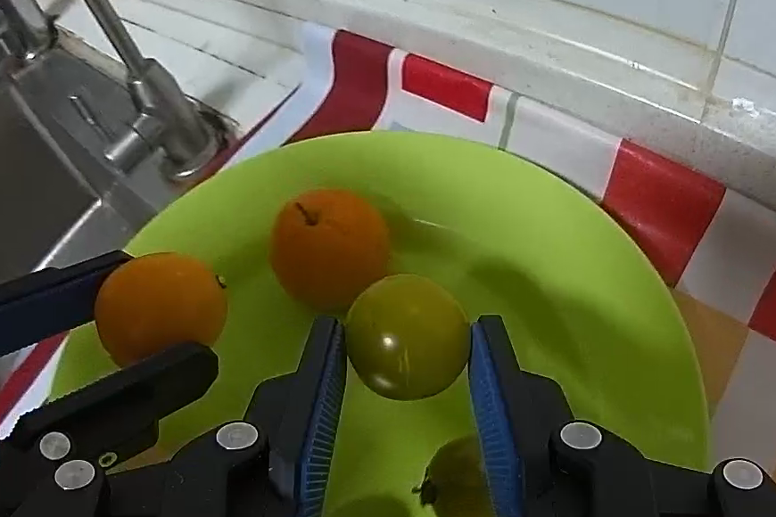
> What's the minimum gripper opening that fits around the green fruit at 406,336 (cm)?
2.7 centimetres
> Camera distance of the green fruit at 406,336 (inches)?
4.4 inches
